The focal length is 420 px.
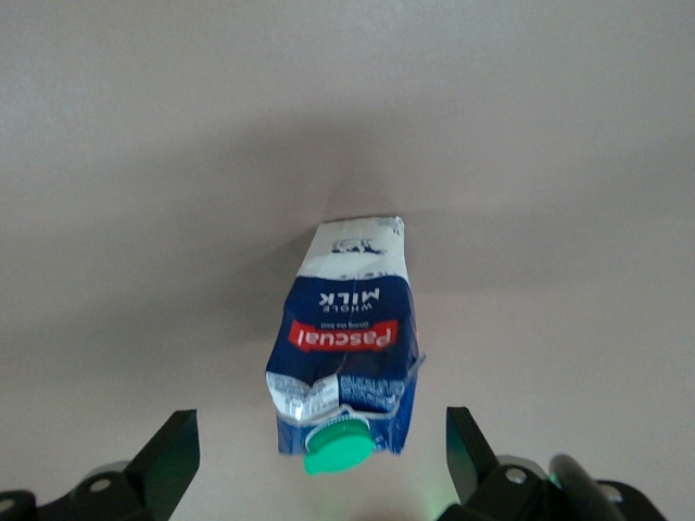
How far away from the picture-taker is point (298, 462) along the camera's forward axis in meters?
0.49

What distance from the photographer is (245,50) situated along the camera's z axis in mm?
302

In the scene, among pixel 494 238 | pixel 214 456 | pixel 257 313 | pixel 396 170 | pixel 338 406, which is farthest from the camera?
pixel 214 456

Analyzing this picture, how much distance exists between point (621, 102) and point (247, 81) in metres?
0.28

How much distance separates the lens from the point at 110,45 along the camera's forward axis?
30.2cm

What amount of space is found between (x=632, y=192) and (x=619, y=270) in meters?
0.07

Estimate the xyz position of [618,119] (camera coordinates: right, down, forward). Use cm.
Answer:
(20.5, -10.9, 31.8)

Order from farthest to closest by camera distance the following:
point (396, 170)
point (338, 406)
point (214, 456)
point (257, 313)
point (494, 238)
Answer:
point (214, 456) → point (257, 313) → point (494, 238) → point (396, 170) → point (338, 406)

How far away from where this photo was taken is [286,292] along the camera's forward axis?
389 mm

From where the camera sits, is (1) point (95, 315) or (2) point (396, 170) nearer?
(2) point (396, 170)

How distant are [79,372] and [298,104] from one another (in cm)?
35.7

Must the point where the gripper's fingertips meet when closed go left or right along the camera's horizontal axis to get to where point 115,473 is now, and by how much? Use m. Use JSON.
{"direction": "left", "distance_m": 0.051}

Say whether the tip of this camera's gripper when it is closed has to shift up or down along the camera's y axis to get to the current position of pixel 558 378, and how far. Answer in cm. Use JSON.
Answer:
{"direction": "down", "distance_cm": 5.9}

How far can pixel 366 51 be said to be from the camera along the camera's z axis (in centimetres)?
30.1

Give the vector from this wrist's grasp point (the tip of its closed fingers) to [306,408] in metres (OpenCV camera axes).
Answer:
(-0.008, 0.005, 0.021)

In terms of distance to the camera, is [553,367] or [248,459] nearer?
[553,367]

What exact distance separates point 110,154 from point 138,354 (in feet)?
0.66

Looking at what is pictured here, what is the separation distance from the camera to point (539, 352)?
412 millimetres

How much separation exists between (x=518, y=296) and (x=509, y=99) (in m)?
0.17

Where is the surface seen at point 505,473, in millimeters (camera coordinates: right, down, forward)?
(39, 54, 105)

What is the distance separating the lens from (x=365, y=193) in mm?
347

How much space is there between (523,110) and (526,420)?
0.32m

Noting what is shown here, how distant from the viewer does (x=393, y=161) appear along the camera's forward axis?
1.099 feet

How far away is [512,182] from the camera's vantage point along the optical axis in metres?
0.34

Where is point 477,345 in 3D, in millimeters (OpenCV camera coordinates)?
(125, 82, 411)

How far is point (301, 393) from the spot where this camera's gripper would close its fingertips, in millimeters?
23

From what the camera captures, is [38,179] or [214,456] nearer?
[38,179]
